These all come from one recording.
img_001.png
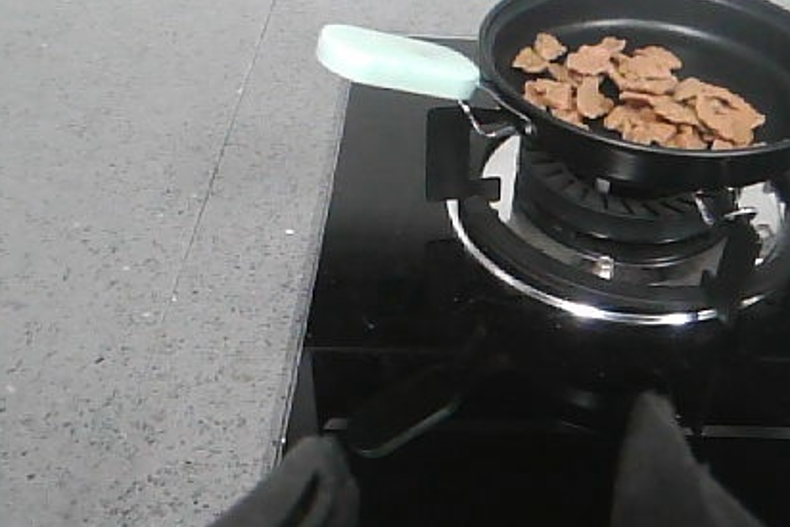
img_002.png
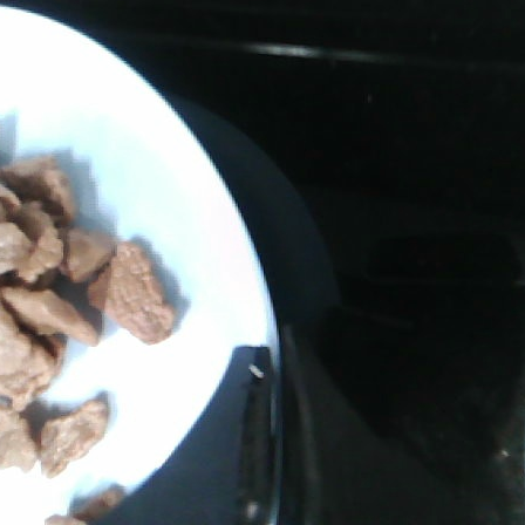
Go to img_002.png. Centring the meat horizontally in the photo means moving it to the right.
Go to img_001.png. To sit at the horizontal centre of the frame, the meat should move left.
